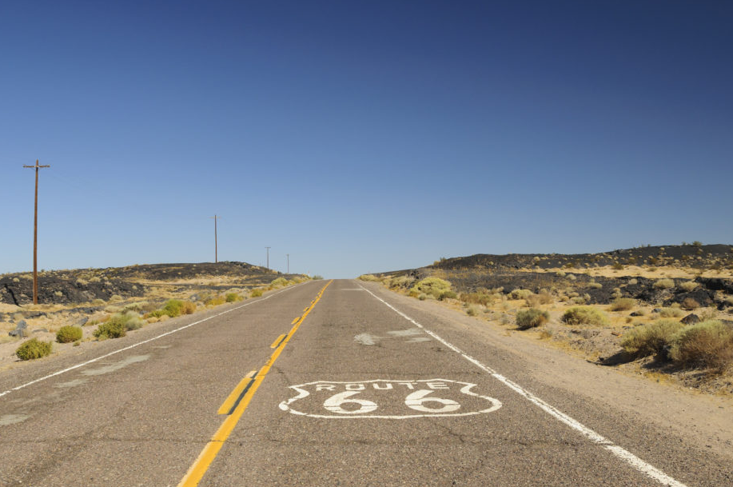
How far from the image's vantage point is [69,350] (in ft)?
52.3

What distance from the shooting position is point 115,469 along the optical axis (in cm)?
530

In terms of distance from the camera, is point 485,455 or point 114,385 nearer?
point 485,455

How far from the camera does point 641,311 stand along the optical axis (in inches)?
943

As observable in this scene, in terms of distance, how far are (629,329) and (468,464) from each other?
46.1 ft

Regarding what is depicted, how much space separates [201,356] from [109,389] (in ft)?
11.3

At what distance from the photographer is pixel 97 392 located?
9.10 m

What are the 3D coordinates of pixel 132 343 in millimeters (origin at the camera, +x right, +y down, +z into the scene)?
(-6485, 2814, 16077)

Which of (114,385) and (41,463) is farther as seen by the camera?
(114,385)

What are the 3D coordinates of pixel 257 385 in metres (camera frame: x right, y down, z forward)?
(-1.76, 2.32, 9.35)

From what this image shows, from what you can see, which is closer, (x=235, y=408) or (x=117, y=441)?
(x=117, y=441)

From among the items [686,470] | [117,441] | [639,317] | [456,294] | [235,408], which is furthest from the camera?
[456,294]

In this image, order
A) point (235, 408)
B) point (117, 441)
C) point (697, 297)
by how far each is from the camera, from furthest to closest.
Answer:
point (697, 297)
point (235, 408)
point (117, 441)

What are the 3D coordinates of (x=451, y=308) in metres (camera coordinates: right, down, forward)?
(4.37, 3.42, 30.02)

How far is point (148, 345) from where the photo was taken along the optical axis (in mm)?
15370

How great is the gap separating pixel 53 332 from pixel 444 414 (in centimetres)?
1969

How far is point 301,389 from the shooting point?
8.95 m

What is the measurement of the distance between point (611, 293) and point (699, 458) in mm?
33204

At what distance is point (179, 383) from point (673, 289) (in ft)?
99.3

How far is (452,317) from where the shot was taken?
2337cm

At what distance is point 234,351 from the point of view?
13.4 m

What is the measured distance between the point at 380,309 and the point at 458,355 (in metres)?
14.4

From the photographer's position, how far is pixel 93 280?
224ft
